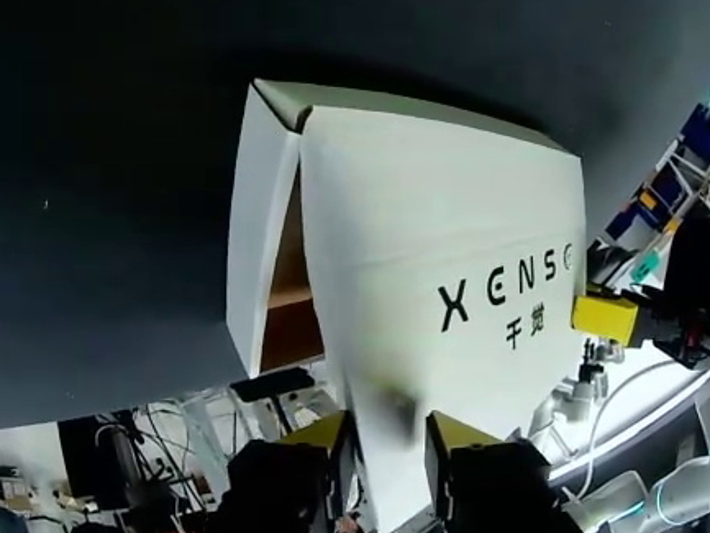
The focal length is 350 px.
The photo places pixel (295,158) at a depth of 92mm.
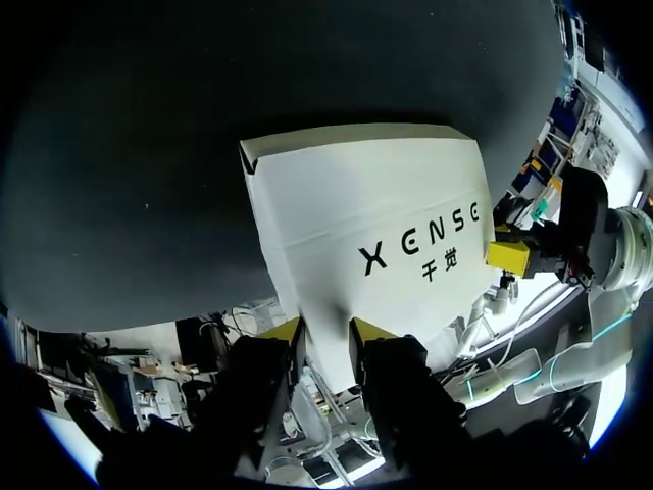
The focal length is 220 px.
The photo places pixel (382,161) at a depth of 108mm.
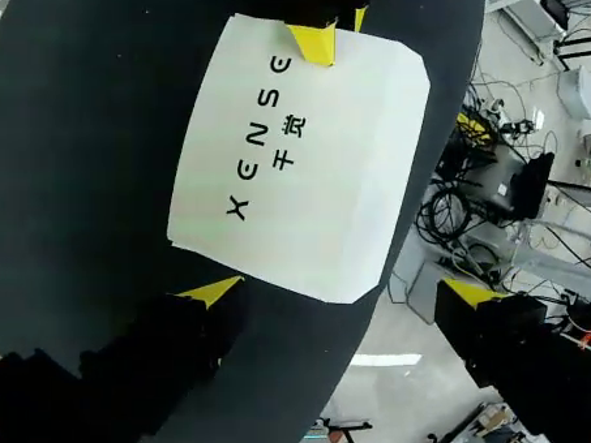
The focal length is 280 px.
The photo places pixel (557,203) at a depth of 1341mm.
